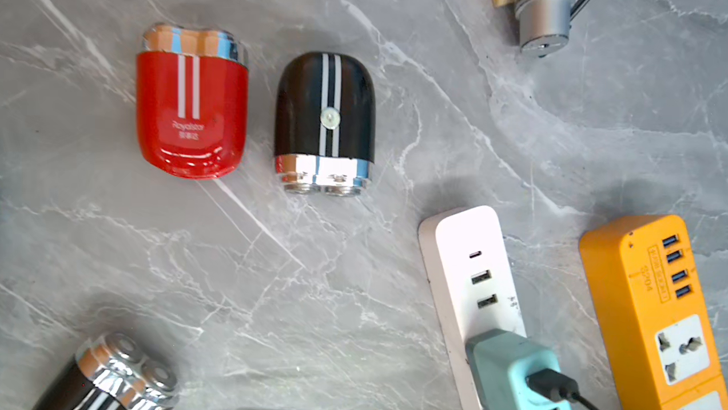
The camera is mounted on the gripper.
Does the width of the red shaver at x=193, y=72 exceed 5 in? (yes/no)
no
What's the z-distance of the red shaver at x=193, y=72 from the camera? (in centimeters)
I'd estimate 18.9 cm.
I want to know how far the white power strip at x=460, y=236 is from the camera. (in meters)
0.220 m.
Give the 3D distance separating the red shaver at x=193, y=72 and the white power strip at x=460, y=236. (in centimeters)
16.4 cm or so.
